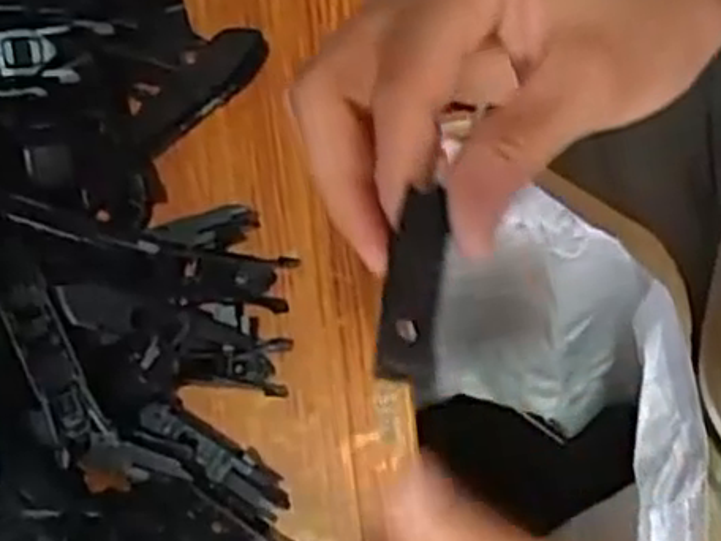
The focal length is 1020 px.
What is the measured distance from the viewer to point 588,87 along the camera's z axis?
0.247m

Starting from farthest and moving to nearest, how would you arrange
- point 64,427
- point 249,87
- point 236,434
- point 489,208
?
1. point 249,87
2. point 236,434
3. point 64,427
4. point 489,208

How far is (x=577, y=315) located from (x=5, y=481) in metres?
0.273

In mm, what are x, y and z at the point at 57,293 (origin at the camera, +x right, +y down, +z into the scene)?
(-95, 7, 316)

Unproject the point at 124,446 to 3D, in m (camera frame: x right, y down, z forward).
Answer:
(-0.076, 0.056, 0.320)

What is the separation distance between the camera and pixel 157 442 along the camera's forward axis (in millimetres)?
337

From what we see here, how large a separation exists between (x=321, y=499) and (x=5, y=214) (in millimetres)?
141

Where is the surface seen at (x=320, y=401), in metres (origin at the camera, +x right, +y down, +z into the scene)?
(-0.014, 0.046, 0.357)

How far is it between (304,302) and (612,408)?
278mm

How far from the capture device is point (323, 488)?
1.150ft

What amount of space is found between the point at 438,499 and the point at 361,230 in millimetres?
69

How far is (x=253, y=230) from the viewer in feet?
1.241

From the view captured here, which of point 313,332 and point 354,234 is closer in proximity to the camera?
point 354,234

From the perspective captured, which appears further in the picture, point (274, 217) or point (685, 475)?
point (274, 217)

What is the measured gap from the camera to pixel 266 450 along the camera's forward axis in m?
0.354

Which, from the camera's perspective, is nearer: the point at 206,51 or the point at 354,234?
the point at 354,234

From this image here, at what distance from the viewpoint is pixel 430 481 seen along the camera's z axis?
0.802 feet

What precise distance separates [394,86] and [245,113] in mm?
155

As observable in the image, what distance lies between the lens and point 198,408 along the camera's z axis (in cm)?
36.1

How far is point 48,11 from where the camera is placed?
34.5 cm

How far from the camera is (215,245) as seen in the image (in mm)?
365

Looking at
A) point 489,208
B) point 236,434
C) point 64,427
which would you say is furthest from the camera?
point 236,434
